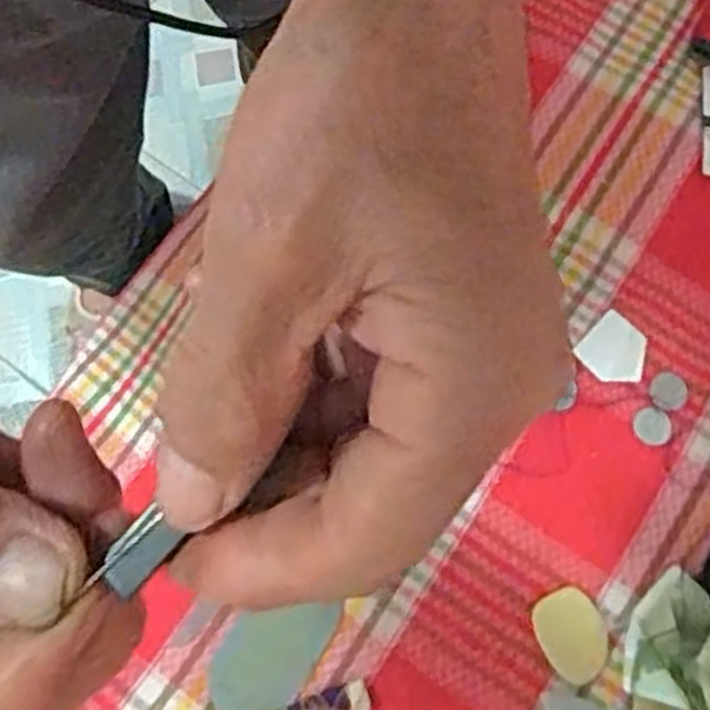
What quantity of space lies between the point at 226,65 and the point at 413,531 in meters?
1.150

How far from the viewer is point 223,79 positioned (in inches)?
48.05

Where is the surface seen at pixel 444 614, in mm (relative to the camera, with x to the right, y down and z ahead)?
(43, 114, 469)

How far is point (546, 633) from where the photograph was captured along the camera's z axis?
46.3 centimetres

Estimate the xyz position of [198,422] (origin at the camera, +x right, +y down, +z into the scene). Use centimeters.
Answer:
(-2.8, 1.0, 17.6)

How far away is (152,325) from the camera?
20.81 inches

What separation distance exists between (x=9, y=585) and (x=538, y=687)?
323 millimetres

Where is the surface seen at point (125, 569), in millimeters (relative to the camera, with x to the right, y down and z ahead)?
(-45, 39, 197)

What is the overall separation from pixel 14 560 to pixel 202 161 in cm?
104.7

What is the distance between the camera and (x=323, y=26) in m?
0.158

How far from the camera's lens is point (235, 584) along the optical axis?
0.619 ft

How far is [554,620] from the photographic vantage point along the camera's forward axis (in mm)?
463

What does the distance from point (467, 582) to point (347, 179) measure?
346mm

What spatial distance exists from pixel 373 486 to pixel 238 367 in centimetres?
3.1

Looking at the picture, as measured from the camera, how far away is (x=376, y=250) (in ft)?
0.520

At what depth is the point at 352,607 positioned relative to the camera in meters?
0.472

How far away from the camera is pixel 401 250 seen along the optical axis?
0.512 feet
